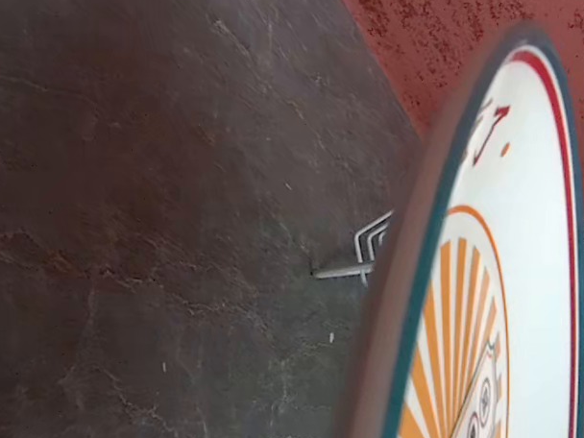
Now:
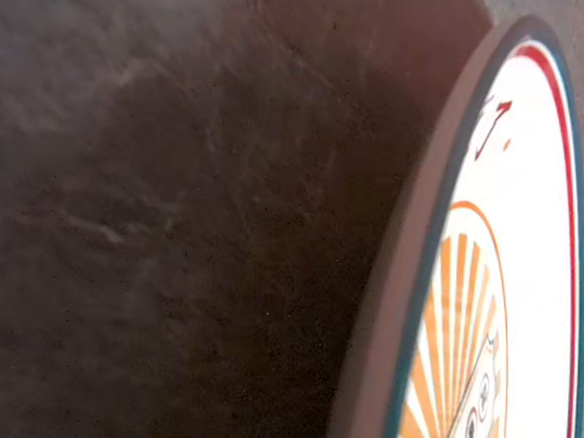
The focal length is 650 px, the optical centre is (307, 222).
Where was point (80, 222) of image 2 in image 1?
out of view
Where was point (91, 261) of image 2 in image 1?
out of view
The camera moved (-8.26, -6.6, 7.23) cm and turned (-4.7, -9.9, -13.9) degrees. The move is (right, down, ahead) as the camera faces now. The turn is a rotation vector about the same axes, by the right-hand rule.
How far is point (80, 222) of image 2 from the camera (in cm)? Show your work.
In image 1: out of view, so can't triangulate
Depth by eye ≈ 8.1 cm
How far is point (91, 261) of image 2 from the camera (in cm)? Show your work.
In image 1: out of view, so can't triangulate
Depth by eye ≈ 8.3 cm
